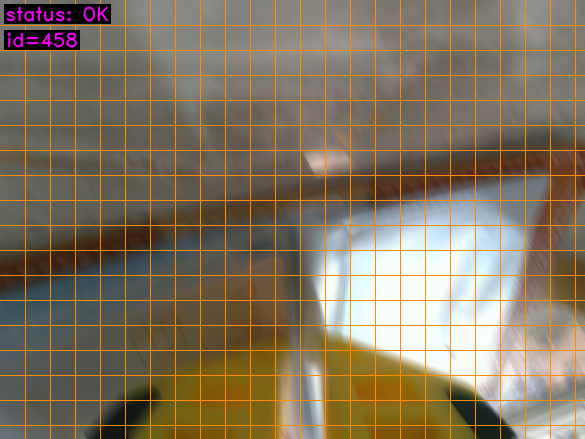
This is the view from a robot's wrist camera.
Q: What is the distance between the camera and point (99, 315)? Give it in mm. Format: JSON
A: {"estimate_mm": 65}
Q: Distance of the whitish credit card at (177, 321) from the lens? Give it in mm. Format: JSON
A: {"estimate_mm": 71}
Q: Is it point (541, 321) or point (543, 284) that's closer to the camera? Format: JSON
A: {"estimate": "point (543, 284)"}
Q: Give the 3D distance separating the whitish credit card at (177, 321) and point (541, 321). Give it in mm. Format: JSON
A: {"estimate_mm": 138}
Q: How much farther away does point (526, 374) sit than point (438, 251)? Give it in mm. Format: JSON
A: {"estimate_mm": 76}
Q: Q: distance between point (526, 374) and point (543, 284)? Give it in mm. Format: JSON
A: {"estimate_mm": 77}
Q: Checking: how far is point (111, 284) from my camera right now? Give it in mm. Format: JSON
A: {"estimate_mm": 64}
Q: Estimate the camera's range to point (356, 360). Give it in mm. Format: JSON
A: {"estimate_mm": 74}
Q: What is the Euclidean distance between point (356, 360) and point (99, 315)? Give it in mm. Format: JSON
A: {"estimate_mm": 51}
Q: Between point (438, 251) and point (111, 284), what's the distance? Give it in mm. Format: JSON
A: {"estimate_mm": 72}
